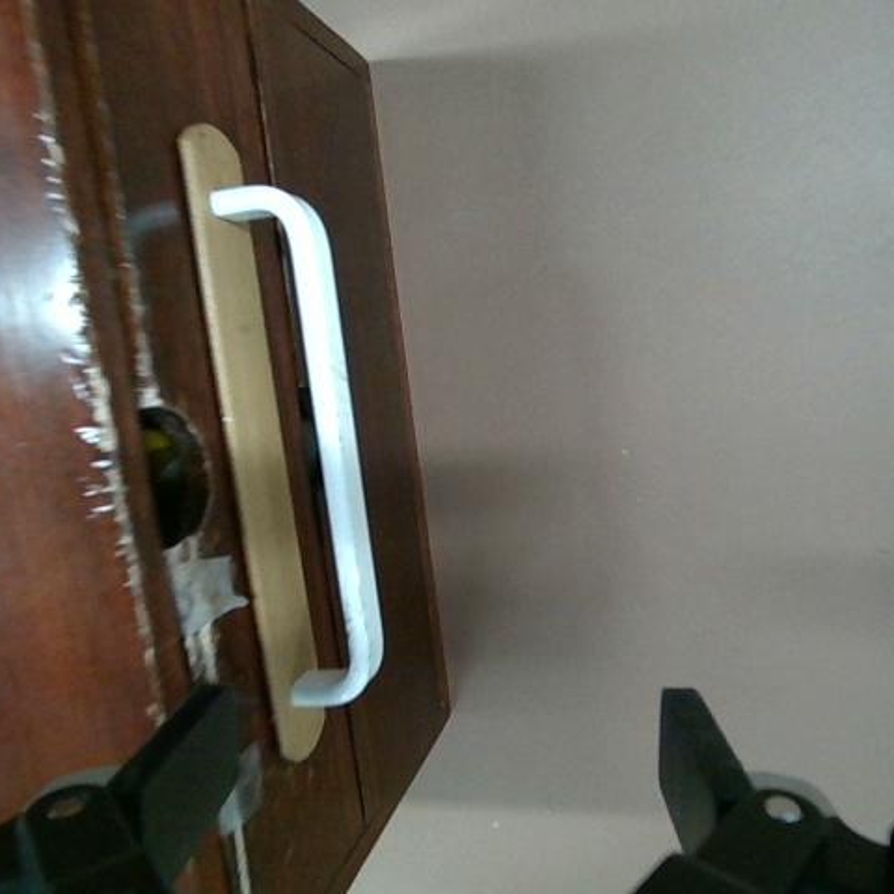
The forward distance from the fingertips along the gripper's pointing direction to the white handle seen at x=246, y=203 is 6.5cm.
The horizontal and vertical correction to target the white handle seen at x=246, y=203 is 6.5cm left and 13.3cm up.
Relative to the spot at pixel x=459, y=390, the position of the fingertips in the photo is lower.
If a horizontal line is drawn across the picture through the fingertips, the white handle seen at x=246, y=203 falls above it.
